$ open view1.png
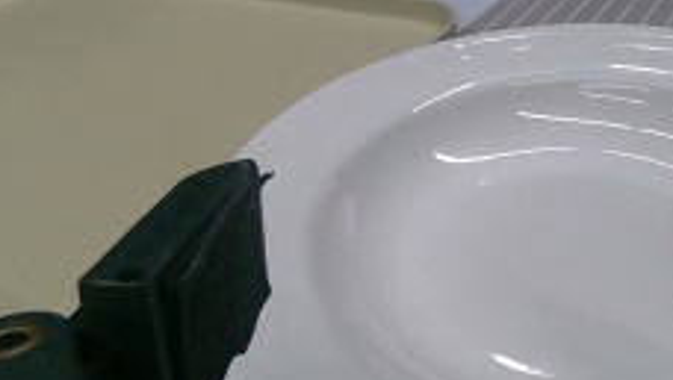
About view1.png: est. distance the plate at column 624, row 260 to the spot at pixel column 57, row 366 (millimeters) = 164
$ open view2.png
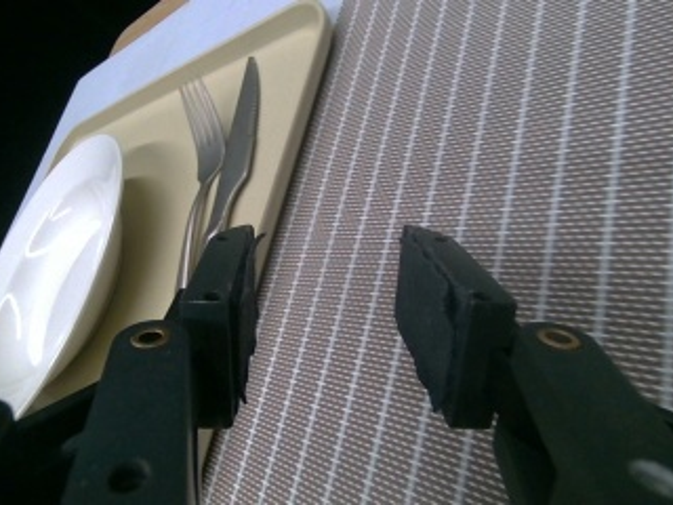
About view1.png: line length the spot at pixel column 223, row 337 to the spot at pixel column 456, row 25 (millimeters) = 277
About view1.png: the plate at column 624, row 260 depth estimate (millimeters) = 184
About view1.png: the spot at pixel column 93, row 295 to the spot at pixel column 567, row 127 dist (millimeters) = 197
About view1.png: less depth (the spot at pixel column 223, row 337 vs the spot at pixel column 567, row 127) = spot at pixel column 223, row 337
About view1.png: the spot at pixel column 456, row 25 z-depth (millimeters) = 329
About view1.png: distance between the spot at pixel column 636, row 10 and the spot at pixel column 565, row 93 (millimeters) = 140
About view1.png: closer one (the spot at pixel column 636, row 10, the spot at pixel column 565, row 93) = spot at pixel column 565, row 93
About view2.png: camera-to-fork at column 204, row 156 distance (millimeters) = 256
